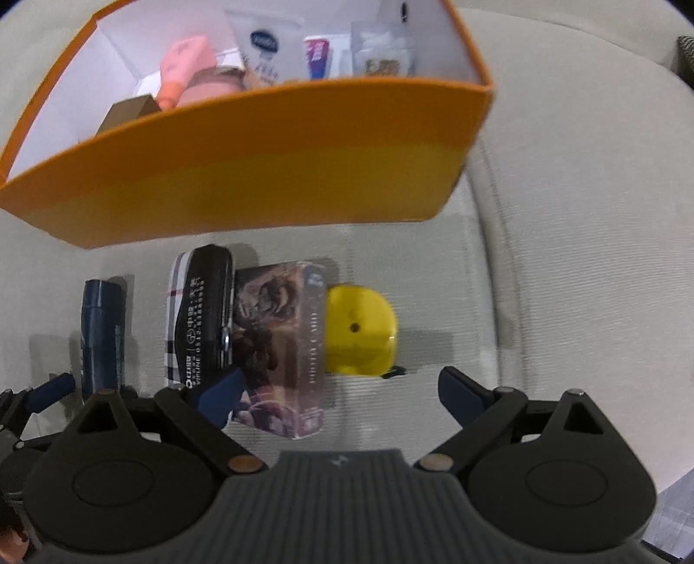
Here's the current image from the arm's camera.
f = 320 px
Determine whether the point at (307, 149) is positioned farther from the camera than the point at (565, 248). Answer in JSON.

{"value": false}

How much more distant from the viewpoint is the point at (425, 392) than the point at (504, 415) (cm)? Answer in JSON.

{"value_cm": 9.9}

Has the point at (507, 429) got more than 5 cm of space between it and the camera? Answer in JSON.

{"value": true}

Depth estimate for the point at (465, 355), please. I need it in cm. Answer in JSON.

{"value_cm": 17.4}

How distant is the point at (507, 429) from the point at (504, 415) (cm)? Answer in JSON.

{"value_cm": 0.4}

The point at (599, 281) is how far from the camera (cm)? Answer in JSON.

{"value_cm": 17.5}

Next, the distance between the point at (425, 392) and the point at (307, 149). I need it in cm. Answer in JSON.

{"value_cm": 13.9}

